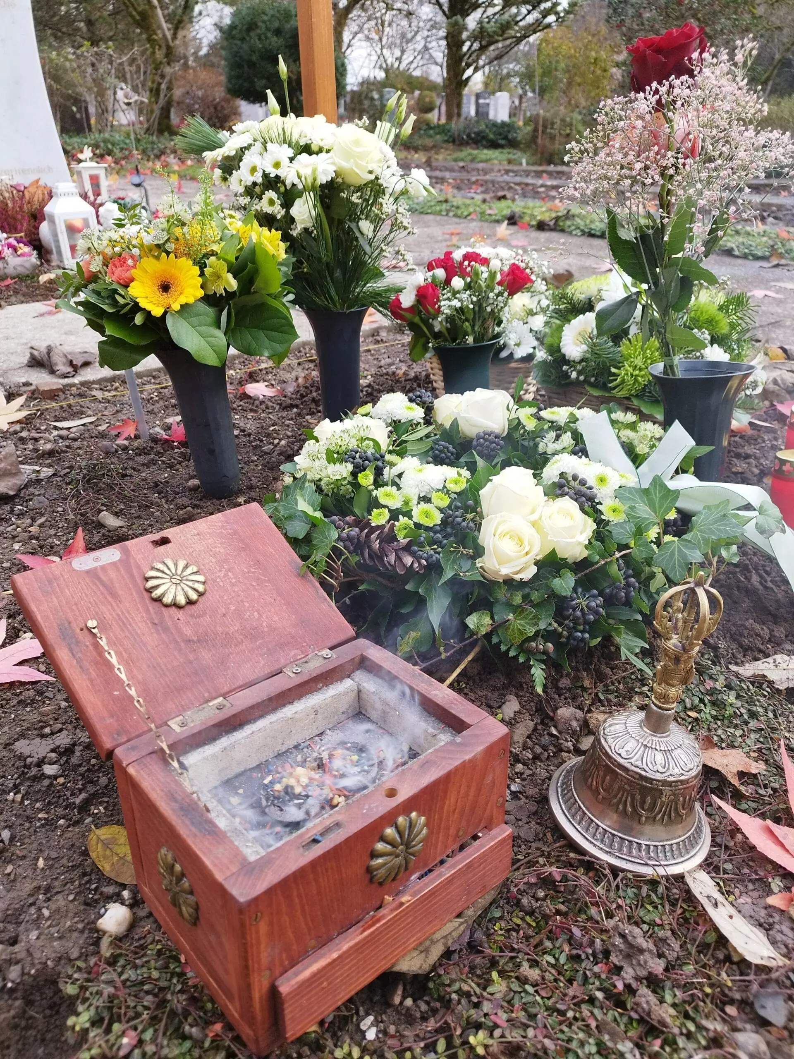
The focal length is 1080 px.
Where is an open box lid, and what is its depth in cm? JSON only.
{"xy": [177, 638], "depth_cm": 64.5}
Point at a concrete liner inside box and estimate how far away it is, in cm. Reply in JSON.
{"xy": [308, 727], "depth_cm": 65.2}
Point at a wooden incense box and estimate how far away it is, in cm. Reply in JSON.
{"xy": [274, 767], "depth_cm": 63.5}
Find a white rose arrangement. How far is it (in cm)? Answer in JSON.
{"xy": [322, 197], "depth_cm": 111.8}
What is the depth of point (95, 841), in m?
0.68
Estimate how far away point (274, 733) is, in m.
0.64
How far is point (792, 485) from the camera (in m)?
0.96
